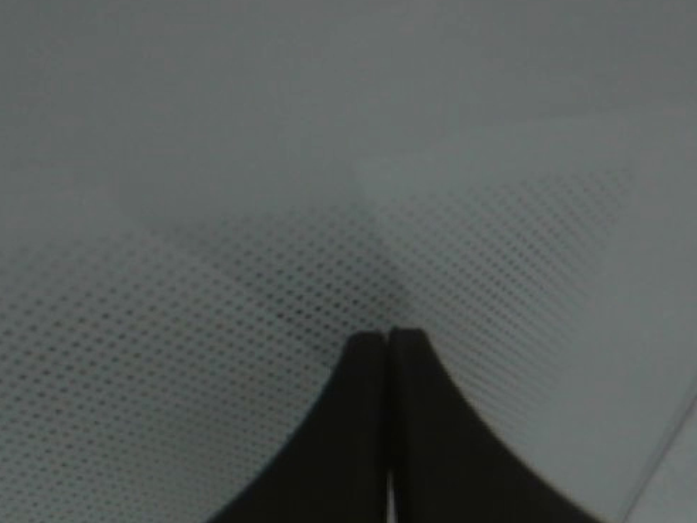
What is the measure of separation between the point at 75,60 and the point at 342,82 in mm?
35

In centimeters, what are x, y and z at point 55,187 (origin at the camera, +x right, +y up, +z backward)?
(-3.8, 1.0, -9.4)

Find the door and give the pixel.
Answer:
(363, 84)

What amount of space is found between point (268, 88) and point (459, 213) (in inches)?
1.70

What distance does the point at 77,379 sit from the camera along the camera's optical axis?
0.369ft

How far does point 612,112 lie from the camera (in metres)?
0.121

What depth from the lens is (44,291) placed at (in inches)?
4.03

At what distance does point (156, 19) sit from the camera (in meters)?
0.086

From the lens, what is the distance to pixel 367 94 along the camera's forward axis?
10.2 cm

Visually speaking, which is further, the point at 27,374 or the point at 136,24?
the point at 27,374

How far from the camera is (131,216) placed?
10.0 cm

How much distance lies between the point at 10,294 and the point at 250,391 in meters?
0.044

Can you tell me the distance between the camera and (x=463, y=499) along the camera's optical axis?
7.2 centimetres

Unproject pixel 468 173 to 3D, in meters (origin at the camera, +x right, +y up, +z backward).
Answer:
(0.020, 0.015, -0.118)

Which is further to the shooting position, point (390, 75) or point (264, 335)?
point (264, 335)

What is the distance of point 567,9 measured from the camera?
0.105 metres

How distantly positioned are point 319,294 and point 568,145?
52 mm

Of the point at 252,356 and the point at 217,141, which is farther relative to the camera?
the point at 252,356
